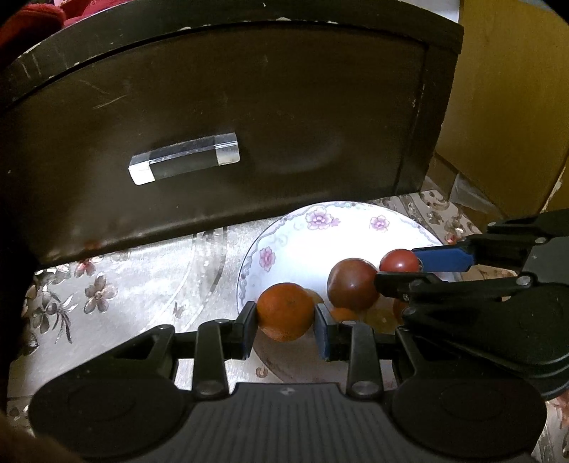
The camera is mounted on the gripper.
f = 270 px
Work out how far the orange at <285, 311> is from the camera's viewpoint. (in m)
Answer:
About 0.137 metres
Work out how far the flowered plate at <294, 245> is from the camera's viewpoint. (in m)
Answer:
About 0.237 metres
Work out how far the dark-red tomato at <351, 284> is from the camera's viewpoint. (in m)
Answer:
About 0.176 metres
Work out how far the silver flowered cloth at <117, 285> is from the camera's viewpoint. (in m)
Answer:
About 0.221 metres
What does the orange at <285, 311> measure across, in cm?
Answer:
About 3.4 centimetres
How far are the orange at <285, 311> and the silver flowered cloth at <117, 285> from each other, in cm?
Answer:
About 18.5 centimetres
